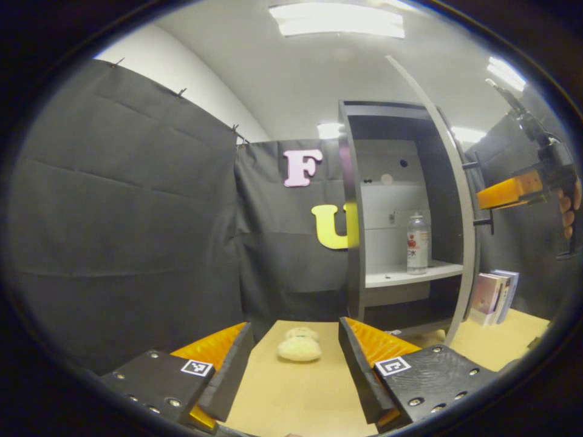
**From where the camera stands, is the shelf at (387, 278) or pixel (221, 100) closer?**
Pretty sure it's the shelf at (387, 278).

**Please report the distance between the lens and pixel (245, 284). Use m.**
Approximately 1.11m.

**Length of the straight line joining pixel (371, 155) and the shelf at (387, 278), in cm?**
Roughly 62cm in a straight line.

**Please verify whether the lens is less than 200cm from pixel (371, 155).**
yes

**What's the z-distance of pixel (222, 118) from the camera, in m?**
1.71m or so.

